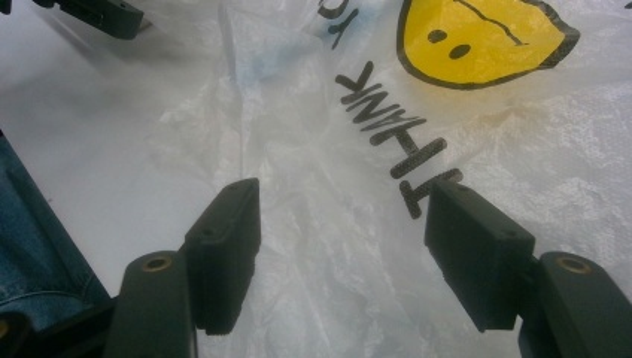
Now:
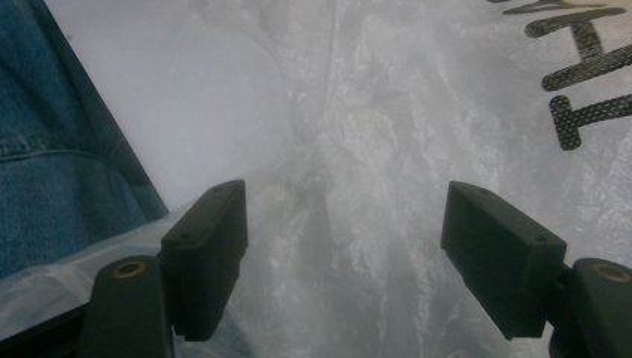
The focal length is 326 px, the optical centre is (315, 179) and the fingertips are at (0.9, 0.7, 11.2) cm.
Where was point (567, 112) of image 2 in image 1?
[410, 192]
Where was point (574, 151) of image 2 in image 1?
[419, 218]
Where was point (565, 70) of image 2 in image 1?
[401, 163]
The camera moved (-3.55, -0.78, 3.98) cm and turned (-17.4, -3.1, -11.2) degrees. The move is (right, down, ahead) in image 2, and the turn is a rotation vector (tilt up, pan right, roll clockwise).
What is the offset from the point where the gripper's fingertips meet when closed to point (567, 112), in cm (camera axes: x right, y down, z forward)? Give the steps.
Same point in image 1: (410, 192)
Lens distortion: small
Corrected for the turn = (410, 192) rotated by (17.4, 3.1, 11.2) degrees = (438, 112)
Shift in x = 438 − 567 = -129 px
Pixels from centre = 438 − 315 = 123 px
Depth = (focal length × move right − pixels from centre × move ahead) ÷ shift = (326 × (-3.55) − 123 × 3.98) ÷ (-129) = (-1157.3 − 489.54) ÷ (-129) = -1646.84 ÷ (-129) = 12.8 cm
Right of the camera = (x − centre x) × depth ÷ focal length = (567 − 315) × 12.8 ÷ 326 = 9.9 cm
Down from the camera = (y − centre y) × depth ÷ focal length = (112 − 179) × 12.8 ÷ 326 = -2.6 cm
Offset = (right, down, depth) − fingertips = (9.9, -2.6, 12.8) − (0.9, 0.7, 11.2) = (9.0, -3.3, 1.6) cm
Would closing now pinch that exact spot? no
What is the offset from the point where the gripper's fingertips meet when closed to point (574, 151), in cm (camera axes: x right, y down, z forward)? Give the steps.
Same point in image 1: (419, 218)
Lens distortion: small
Corrected for the turn = (419, 218) rotated by (17.4, 3.1, 11.2) degrees = (439, 140)
Shift in x = 439 − 574 = -135 px
Pixels from centre = 439 − 315 = 124 px
Depth = (focal length × move right − pixels from centre × move ahead) ÷ shift = (326 × (-3.55) − 124 × 3.98) ÷ (-135) = (-1157.3 − 493.52) ÷ (-135) = -1650.82 ÷ (-135) = 12.2 cm
Right of the camera = (x − centre x) × depth ÷ focal length = (574 − 315) × 12.2 ÷ 326 = 9.7 cm
Down from the camera = (y − centre y) × depth ÷ focal length = (151 − 179) × 12.2 ÷ 326 = -1.0 cm
Offset = (right, down, depth) − fingertips = (9.7, -1.0, 12.2) − (0.9, 0.7, 11.2) = (8.8, -1.7, 1.0) cm
Would closing now pinch that exact spot? no
